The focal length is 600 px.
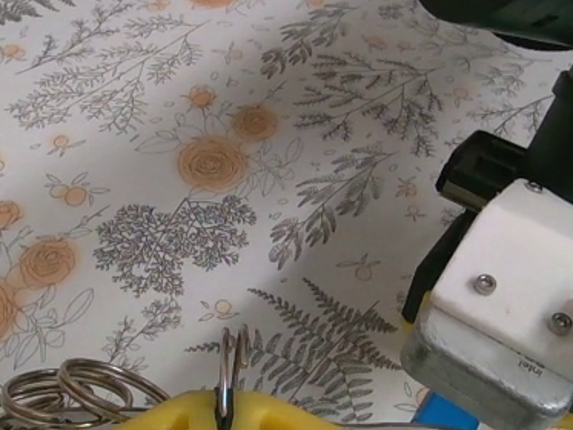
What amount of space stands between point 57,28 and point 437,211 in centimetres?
27.6

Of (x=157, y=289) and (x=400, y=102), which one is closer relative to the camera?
(x=157, y=289)

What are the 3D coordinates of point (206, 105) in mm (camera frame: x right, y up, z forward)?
(-50, 68, 366)

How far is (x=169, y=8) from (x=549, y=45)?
12.18 inches

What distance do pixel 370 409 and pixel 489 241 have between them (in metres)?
0.122

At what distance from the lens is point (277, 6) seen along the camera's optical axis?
43.5 centimetres

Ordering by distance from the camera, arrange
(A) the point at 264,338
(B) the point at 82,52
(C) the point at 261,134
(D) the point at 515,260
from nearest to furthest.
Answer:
1. (D) the point at 515,260
2. (A) the point at 264,338
3. (C) the point at 261,134
4. (B) the point at 82,52

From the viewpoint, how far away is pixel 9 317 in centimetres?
26.6

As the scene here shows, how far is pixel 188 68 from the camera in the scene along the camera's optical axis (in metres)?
0.385

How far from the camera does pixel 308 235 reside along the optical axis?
0.317 meters

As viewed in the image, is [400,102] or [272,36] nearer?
[400,102]

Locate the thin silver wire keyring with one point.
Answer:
[232, 364]

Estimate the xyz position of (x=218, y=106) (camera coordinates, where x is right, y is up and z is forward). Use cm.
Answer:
(-4.2, 6.7, 36.6)

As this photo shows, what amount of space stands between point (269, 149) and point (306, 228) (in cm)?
5.8

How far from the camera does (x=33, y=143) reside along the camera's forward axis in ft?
1.083

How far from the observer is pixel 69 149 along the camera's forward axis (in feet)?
1.087

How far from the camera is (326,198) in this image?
0.333m

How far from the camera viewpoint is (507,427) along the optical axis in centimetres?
16.6
